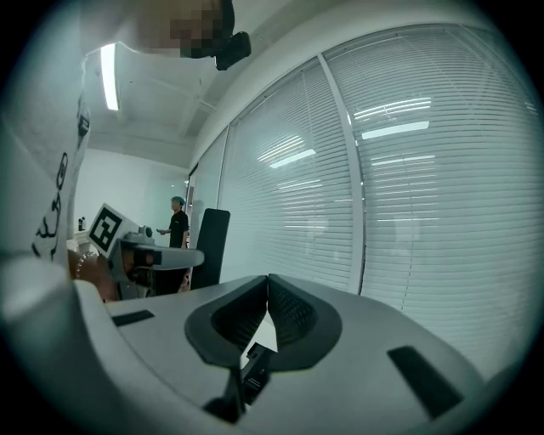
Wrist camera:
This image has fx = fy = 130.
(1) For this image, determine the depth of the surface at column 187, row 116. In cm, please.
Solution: 196.9cm
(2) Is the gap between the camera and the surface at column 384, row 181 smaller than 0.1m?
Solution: no
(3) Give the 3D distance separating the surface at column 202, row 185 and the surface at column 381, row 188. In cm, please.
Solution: 178.4cm
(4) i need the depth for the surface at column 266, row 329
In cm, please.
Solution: 55.1cm
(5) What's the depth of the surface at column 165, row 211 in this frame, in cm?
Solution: 221.2cm
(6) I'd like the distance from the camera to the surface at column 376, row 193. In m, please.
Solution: 0.342m
